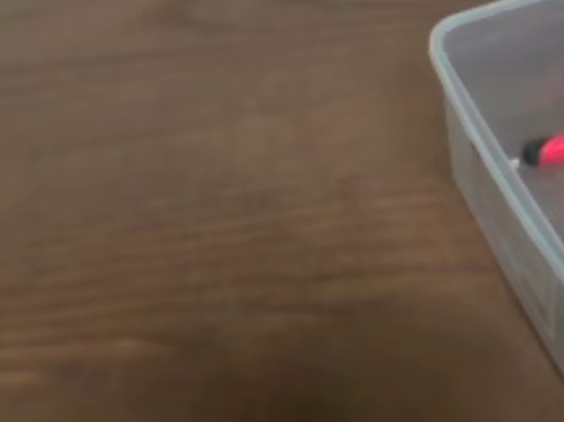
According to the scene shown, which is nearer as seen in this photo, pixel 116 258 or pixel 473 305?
pixel 473 305

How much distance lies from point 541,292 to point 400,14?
0.25 meters

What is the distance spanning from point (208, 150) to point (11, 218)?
0.11m

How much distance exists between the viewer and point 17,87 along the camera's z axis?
54.4 centimetres

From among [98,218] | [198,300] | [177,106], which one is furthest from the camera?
[177,106]

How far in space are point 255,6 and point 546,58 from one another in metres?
0.20

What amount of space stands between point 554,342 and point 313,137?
18.5cm

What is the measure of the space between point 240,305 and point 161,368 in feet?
0.15

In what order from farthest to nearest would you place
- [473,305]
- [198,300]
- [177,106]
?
[177,106] > [198,300] > [473,305]

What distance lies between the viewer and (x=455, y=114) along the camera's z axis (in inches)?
14.22

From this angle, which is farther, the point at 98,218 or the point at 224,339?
the point at 98,218

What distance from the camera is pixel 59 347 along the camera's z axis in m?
0.43

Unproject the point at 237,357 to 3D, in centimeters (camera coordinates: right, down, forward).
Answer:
(-2.0, 6.8, 40.8)

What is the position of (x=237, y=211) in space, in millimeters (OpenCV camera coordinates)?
(-23, -1, 460)

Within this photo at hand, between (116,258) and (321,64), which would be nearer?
(116,258)

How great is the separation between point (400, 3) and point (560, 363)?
26.9cm

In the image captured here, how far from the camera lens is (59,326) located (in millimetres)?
434

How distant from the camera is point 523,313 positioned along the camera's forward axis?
39.7 cm

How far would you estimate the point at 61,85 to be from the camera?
1.771 ft

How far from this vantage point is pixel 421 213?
17.33 inches

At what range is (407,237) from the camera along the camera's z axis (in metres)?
0.43

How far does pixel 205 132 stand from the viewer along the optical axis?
0.50 m

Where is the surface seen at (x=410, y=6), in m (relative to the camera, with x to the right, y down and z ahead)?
(0.083, -0.132, 0.537)
